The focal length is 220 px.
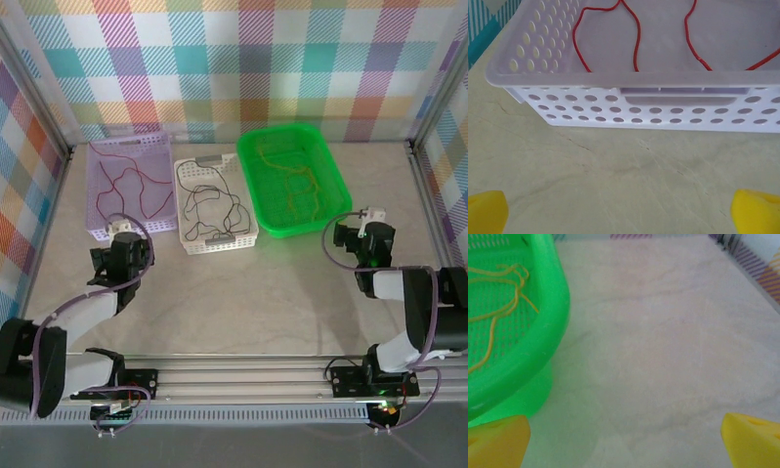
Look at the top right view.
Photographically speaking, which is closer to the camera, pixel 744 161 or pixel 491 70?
pixel 491 70

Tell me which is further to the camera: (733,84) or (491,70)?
(491,70)

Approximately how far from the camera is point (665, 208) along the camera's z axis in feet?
0.534

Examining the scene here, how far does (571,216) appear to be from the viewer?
16.9 cm

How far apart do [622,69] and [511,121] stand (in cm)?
12.5

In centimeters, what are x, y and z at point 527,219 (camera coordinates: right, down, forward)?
(-7.6, 8.1, 17.2)

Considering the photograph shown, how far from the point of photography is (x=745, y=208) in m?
0.087

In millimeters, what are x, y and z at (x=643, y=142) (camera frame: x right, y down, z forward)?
(17, 22, 192)

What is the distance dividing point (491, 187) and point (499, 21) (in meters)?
0.307

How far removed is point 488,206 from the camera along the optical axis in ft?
0.261

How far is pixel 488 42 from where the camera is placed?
36.0 cm

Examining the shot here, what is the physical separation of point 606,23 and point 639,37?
5.1cm

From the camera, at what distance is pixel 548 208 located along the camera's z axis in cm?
17.4

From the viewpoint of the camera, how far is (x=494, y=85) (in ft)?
0.453

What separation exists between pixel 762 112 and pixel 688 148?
0.059 m

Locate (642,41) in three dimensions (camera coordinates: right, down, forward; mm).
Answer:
(21, -85, 251)

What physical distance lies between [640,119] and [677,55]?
0.098 m

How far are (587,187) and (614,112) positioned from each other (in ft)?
0.216

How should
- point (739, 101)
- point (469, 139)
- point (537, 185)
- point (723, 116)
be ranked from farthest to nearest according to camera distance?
point (469, 139), point (537, 185), point (723, 116), point (739, 101)

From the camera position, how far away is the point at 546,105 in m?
0.168

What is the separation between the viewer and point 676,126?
0.594ft

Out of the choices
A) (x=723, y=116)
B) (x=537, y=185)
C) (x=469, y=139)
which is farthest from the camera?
(x=469, y=139)

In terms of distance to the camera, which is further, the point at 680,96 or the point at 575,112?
the point at 575,112
